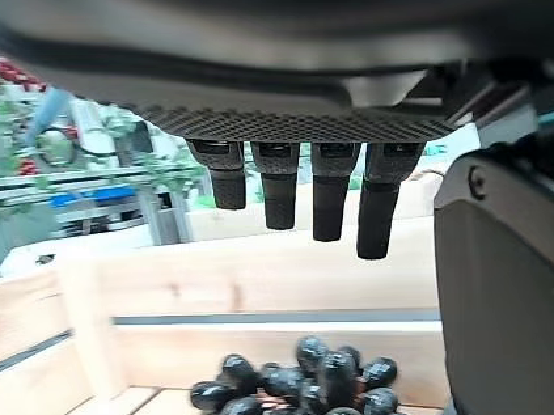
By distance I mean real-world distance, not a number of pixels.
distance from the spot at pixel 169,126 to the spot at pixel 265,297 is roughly 0.24 metres
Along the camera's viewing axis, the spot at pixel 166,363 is 0.35 metres out.
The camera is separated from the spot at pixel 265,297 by 0.31 metres.
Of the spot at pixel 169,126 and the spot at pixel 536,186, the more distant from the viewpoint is the spot at pixel 169,126.
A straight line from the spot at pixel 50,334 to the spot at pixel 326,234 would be 0.30 metres long.
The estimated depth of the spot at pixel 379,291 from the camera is 0.27 metres.
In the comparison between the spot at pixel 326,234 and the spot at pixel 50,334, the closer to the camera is the spot at pixel 326,234.
